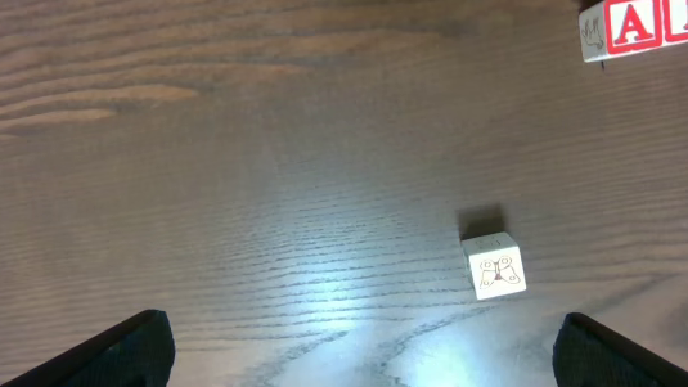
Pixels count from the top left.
### Distance from camera to point (x=108, y=234): does it exceed 20 centimeters? Answer in JSON.
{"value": true}

### How far is point (x=646, y=58) from where the picture was taken? Measure in cm. Answer in JSON.
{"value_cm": 24.5}

### Tell me the distance between point (x=426, y=286) and point (x=165, y=108). Measure in cm. Answer in JSON.
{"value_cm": 21.3}

### Is point (x=426, y=286) at less than 13 centimeters from the camera? Answer in JSON.
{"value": false}

### How far from the camera would you say point (x=344, y=169) is? Measure in cm. Answer in JSON.
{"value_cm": 27.7}

